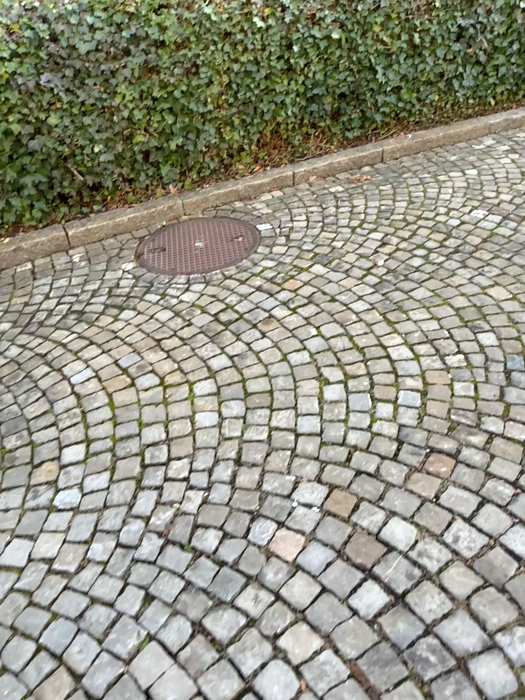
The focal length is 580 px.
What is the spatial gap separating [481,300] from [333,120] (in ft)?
6.96

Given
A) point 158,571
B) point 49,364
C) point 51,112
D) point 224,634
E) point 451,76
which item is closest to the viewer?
point 224,634

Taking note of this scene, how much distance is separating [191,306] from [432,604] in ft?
5.95

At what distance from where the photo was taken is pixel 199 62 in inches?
144

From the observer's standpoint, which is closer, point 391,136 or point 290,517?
point 290,517

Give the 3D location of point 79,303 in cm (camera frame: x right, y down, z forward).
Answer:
(-96, -21, 306)

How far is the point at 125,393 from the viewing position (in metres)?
2.39

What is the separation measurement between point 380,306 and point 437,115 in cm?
261

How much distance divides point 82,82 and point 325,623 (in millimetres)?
3205

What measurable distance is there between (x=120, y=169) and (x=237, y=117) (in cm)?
87

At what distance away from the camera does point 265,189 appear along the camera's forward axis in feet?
13.2

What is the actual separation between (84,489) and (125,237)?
2.07 metres

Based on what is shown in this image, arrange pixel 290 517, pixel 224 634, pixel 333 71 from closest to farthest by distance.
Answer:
pixel 224 634 → pixel 290 517 → pixel 333 71

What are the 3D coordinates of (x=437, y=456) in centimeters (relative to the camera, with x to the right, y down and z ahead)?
(60, 39, 197)

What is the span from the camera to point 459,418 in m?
2.12

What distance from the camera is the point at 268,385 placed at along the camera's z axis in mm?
2352

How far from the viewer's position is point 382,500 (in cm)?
184

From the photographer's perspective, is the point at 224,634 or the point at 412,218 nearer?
the point at 224,634

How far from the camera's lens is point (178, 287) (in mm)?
3080

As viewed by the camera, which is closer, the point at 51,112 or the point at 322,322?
the point at 322,322

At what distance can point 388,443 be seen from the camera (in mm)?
2039

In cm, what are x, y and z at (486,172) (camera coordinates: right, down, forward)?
(153, -116, 394)

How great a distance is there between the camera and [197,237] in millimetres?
3551
